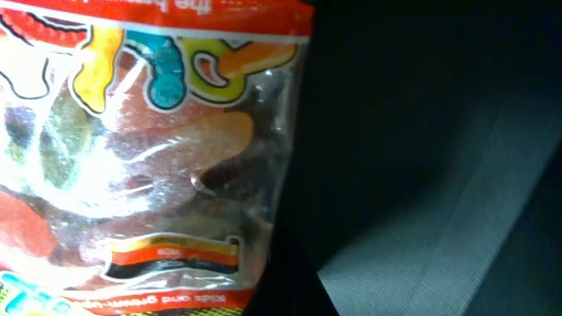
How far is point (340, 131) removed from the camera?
0.079m

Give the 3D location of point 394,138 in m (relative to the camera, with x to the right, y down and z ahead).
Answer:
(0.028, -0.005, 0.080)

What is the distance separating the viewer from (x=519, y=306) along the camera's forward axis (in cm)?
10.3

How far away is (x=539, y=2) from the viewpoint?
2.65 inches

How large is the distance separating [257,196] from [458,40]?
2.18 inches

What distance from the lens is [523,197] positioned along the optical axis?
0.087 m

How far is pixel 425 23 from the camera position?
0.069 m

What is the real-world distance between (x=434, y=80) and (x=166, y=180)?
6.2 cm

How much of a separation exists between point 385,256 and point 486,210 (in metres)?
0.030

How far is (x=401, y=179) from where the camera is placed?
8.5 centimetres

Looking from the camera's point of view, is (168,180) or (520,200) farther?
(520,200)

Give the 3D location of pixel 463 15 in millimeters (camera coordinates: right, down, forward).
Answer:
(38, -30, 68)

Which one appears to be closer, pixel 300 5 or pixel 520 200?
pixel 300 5

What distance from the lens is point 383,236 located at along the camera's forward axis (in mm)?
92

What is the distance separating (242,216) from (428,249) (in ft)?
0.184

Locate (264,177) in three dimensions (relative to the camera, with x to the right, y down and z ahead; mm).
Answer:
(-4, 4, 74)

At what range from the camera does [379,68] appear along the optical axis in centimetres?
7.3

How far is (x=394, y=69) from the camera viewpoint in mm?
73

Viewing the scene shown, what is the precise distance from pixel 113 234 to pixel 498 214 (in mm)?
96

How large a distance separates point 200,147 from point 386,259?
64 mm
